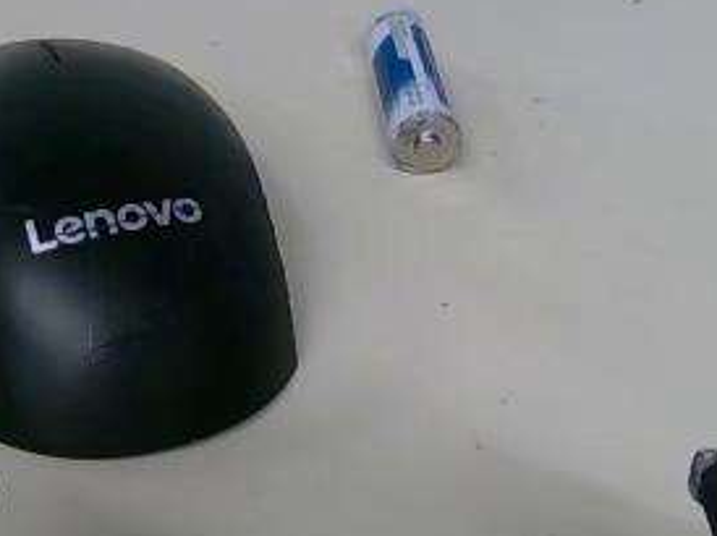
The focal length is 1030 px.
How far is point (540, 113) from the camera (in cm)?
20.6
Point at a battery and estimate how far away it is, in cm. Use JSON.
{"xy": [422, 134], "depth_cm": 18.7}
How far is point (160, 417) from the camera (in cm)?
14.5
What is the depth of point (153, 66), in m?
0.183
